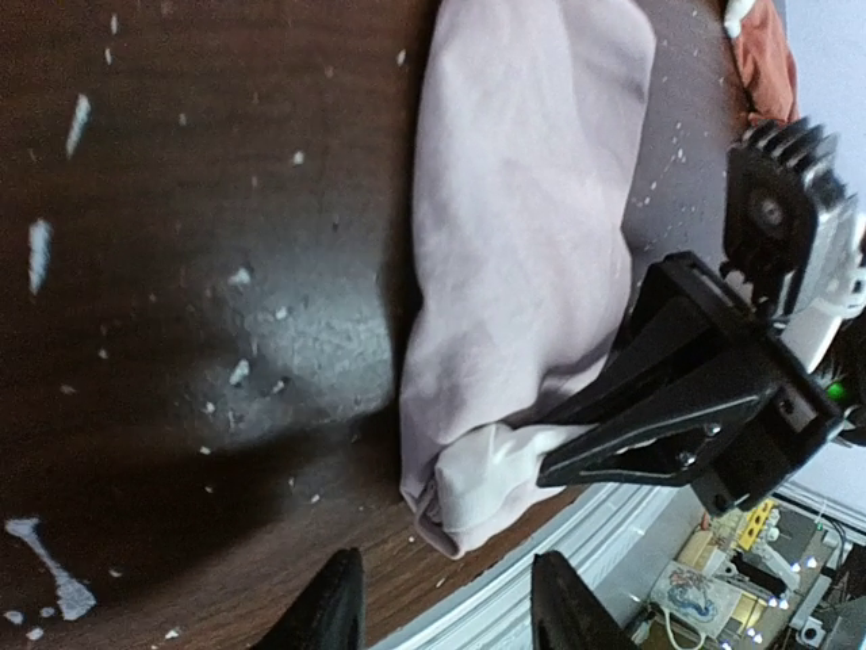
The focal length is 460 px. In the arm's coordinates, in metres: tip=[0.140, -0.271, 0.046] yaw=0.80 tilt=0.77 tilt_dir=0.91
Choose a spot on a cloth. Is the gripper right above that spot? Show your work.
Cloth: pixel (533, 98)
Spot straight below the gripper: (355, 493)
Offset right in the image ≈ 0.056 m
Offset up in the image ≈ 0.105 m
Image right, in the arm's axes = (cos(yaw), sin(yaw)) = (cos(0.80), sin(0.80)) = (0.697, 0.717)
Image up, in the arm's axes = (-sin(yaw), cos(yaw)) = (-0.717, 0.697)
Move = offset right * image right + offset up * image up = 0.056 * (0.697, 0.717) + 0.105 * (-0.717, 0.697) = (-0.036, 0.113) m
Target = tip + move = (0.140, -0.271) + (-0.036, 0.113) = (0.104, -0.158) m
Length of the move = sqrt((-0.036)^2 + 0.113^2) = 0.119 m
Lined up (within 0.02 m)? 0.119 >= 0.02, so no
